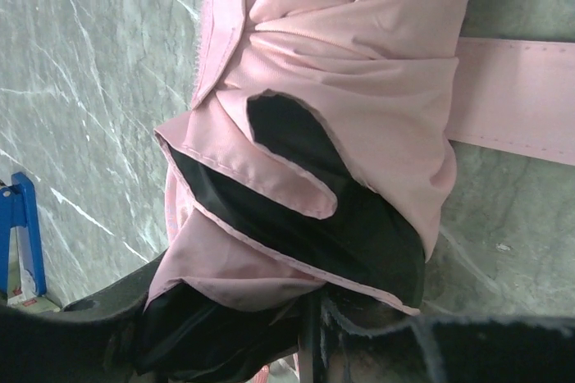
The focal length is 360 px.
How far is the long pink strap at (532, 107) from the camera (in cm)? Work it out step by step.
Physical size ≈ 3.1 cm
Opposite edges: (529, 156), (537, 42)
Size in the image = √((537 − 529)² + (156 − 42)²) = 114 px
Depth = focal length × physical size ÷ size in the image = 360 × 3.1 ÷ 114 = 9.8 cm
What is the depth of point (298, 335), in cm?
10.1
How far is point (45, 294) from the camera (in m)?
0.410
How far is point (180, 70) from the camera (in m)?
0.181
